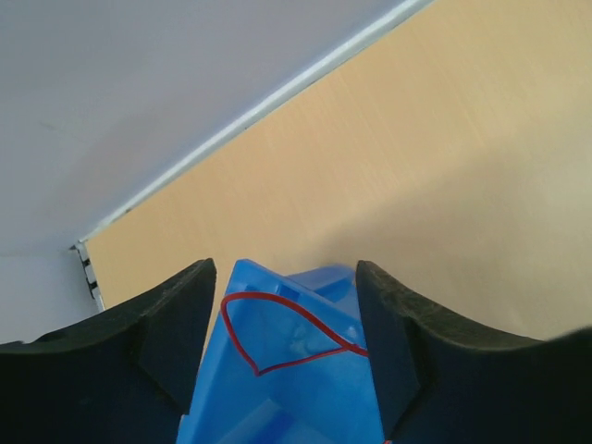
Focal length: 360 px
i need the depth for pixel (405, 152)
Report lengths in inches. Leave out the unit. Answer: 10.8
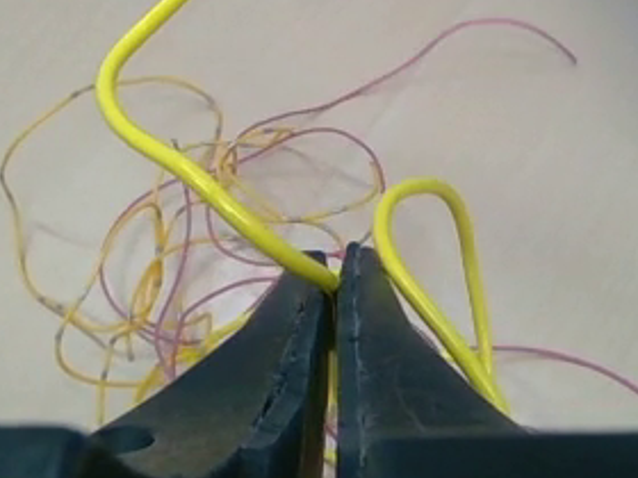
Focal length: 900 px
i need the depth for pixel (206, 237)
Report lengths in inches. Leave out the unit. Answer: 12.4
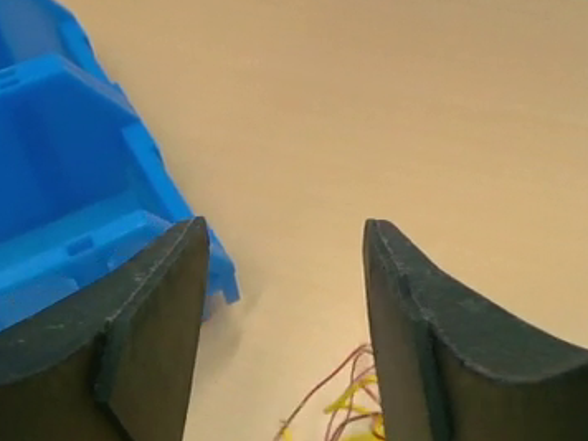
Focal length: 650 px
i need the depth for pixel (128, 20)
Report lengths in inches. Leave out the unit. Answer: 24.2
